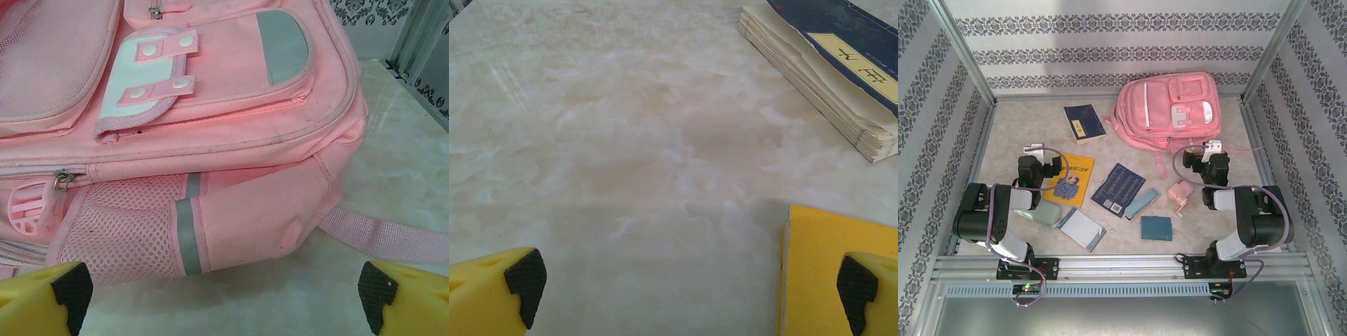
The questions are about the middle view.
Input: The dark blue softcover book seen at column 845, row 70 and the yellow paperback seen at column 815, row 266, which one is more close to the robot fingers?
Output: It's the yellow paperback.
